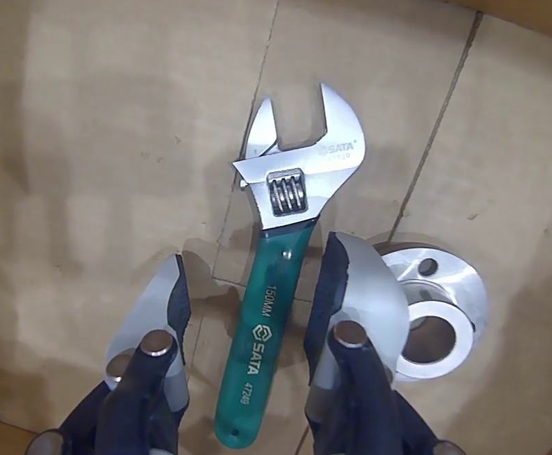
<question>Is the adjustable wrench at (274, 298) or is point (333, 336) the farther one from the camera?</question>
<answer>adjustable wrench at (274, 298)</answer>
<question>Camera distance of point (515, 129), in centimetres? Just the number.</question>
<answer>11.7</answer>
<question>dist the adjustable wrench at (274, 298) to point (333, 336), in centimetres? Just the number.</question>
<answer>4.3</answer>
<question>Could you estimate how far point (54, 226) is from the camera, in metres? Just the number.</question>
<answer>0.127</answer>
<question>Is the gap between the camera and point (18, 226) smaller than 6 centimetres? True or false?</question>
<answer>false</answer>
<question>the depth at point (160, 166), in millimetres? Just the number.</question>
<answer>122</answer>
